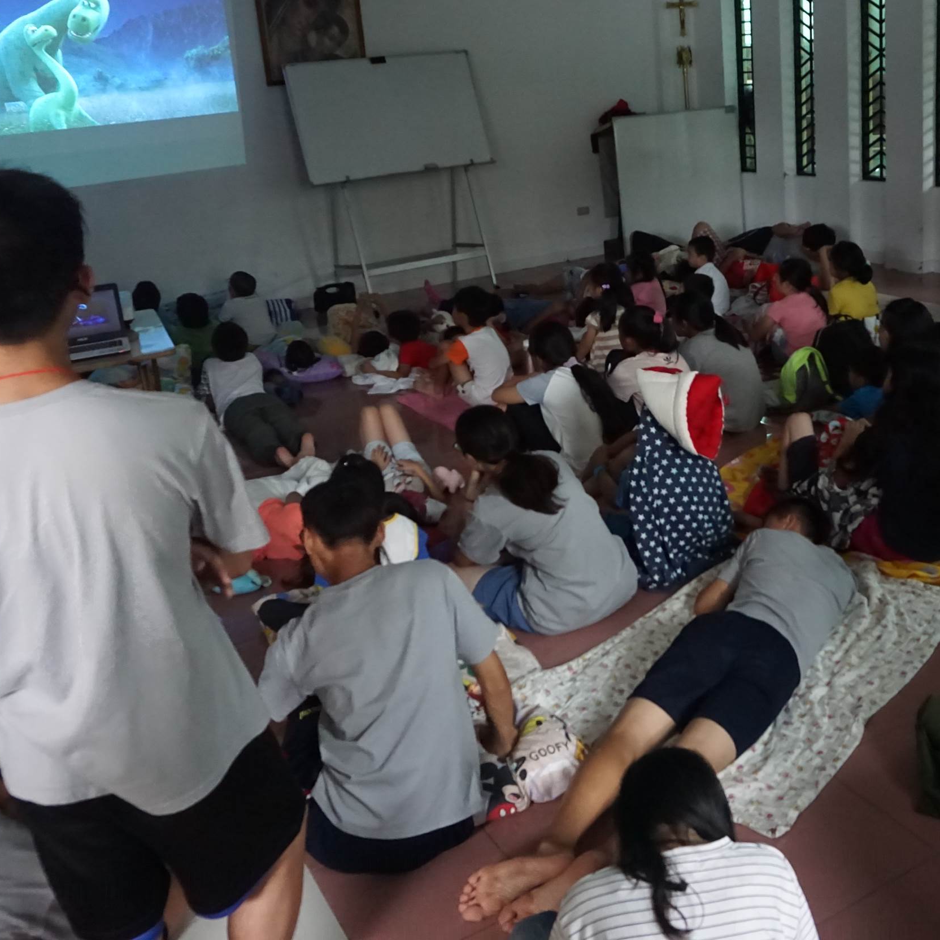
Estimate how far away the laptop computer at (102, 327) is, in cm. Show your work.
Opposite edges: (98, 284), (98, 357)
Actual span ≈ 32.6 cm
Span in pixels = 357 - 284 = 73 px
Focal length ≈ 1050 px
Depth = focal length × actual span / span in pixels = 1050 × 32.6 / 73 = 468.9 cm
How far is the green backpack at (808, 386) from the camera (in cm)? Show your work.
Opposite edges: (806, 346), (806, 410)
Actual span ≈ 26.9 cm
Span in pixels = 410 - 346 = 64 px
Depth = focal length × actual span / span in pixels = 1050 × 26.9 / 64 = 441.3 cm
